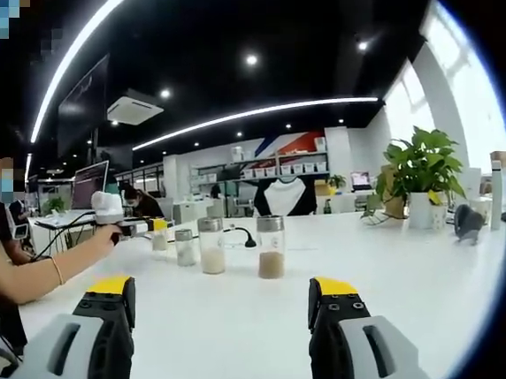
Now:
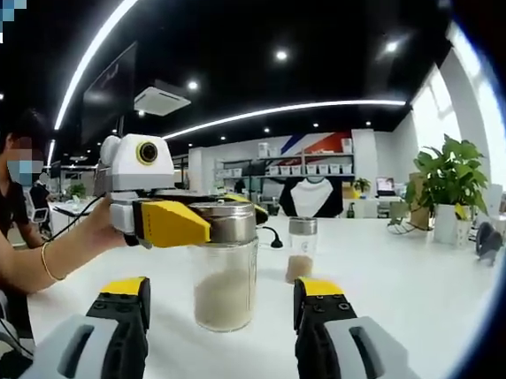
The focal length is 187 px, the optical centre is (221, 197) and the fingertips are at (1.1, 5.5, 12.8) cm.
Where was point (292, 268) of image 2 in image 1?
[263, 264]
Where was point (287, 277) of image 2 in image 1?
[260, 273]
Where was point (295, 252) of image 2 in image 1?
[266, 248]
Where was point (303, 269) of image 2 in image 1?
[275, 264]
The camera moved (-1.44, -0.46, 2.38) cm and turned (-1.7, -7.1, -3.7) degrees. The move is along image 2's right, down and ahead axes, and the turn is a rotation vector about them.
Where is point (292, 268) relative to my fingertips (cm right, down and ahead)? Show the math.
Match in image 1: (263, 264)
Lens distortion: too large to triangulate
Depth ≈ 31.1 cm
Right of the camera ≈ 13.2 cm
Down from the camera ≈ 13.2 cm
Offset = (right, down, depth) − fingertips = (13.2, 13.2, 31.1) − (1.1, 5.5, 12.8) = (12.1, 7.7, 18.3) cm
Between the fingers? no
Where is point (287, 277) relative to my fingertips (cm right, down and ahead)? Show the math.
Match in image 1: (260, 273)
Lens distortion: too large to triangulate
Depth ≈ 31.7 cm
Right of the camera ≈ 12.7 cm
Down from the camera ≈ 15.5 cm
Offset = (right, down, depth) − fingertips = (12.7, 15.5, 31.7) − (1.1, 5.5, 12.8) = (11.6, 10.0, 18.9) cm
Between the fingers? no
